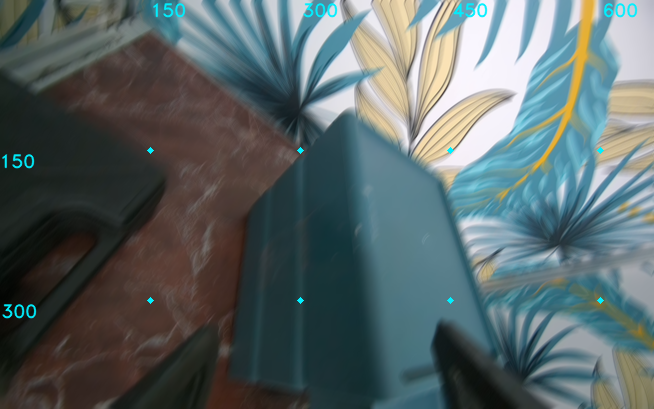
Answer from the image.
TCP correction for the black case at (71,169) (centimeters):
left 21, up 3
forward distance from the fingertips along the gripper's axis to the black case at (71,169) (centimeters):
12
